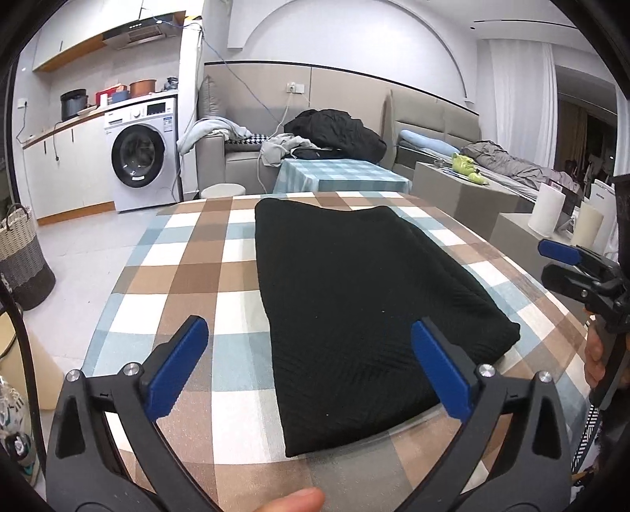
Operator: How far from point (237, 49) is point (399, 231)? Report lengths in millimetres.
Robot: 2676 millimetres
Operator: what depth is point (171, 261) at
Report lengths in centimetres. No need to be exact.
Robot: 36 centimetres
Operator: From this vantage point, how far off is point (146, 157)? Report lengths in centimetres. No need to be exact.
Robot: 170 centimetres
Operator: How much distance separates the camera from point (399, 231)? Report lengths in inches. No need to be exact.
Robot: 16 inches
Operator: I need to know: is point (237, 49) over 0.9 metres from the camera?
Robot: yes
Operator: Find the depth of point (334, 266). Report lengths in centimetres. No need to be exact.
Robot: 35 centimetres
